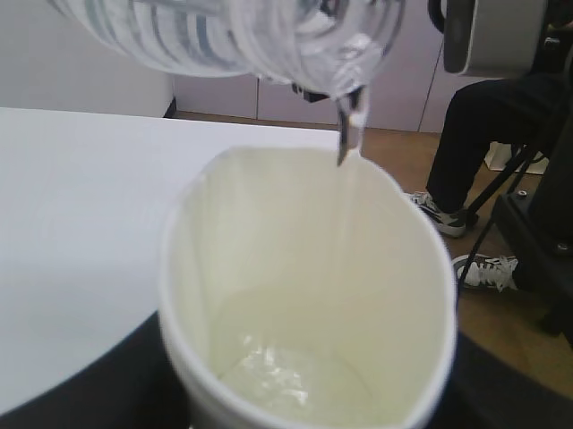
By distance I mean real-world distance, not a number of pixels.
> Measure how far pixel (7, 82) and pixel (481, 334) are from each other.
1193 mm
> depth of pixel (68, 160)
422 mm
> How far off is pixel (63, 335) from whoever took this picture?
266 mm
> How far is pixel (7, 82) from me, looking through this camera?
734 mm
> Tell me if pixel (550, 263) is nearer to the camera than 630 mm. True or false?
True
